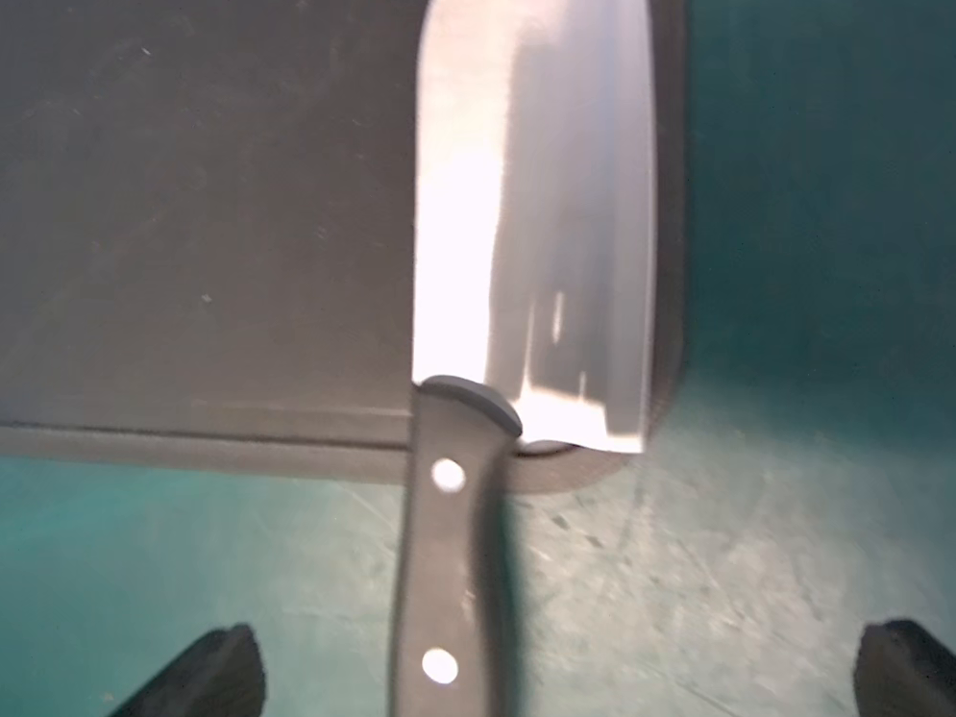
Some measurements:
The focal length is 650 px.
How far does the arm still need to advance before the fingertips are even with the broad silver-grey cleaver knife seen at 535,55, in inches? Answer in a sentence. The axial distance from the jaws to the broad silver-grey cleaver knife seen at 535,55 is 5.2 inches.
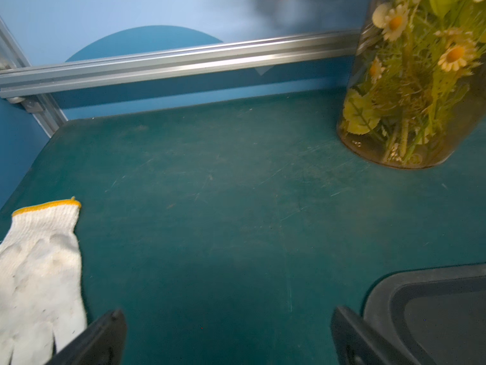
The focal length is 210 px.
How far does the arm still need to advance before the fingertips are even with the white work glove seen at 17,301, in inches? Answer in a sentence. The axial distance from the jaws to the white work glove seen at 17,301 is 2.5 inches.
